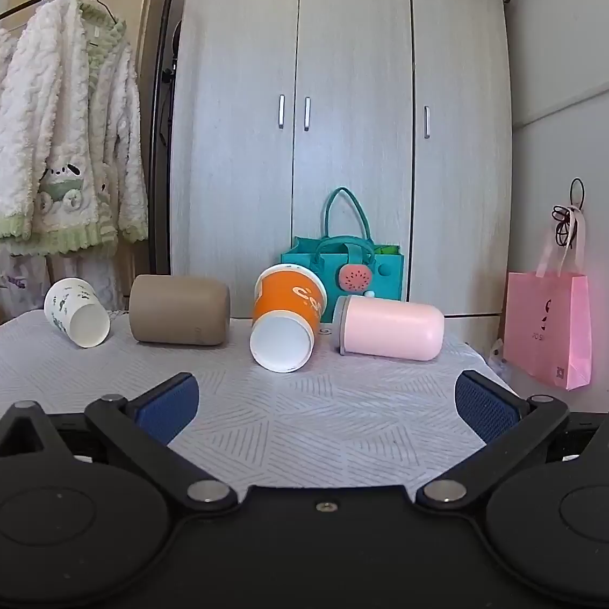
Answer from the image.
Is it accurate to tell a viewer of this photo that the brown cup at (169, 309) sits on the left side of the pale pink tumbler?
Yes.
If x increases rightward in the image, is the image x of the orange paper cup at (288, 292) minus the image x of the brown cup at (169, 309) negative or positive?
Positive.
